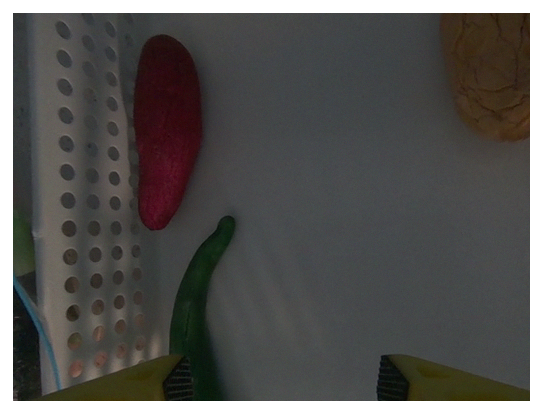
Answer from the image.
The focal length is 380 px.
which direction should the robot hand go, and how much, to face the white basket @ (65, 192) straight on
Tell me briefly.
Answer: Shift it 0.112 m left and 0.006 m up.
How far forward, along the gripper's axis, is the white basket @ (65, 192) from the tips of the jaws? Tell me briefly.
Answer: Approx. 0.114 m.
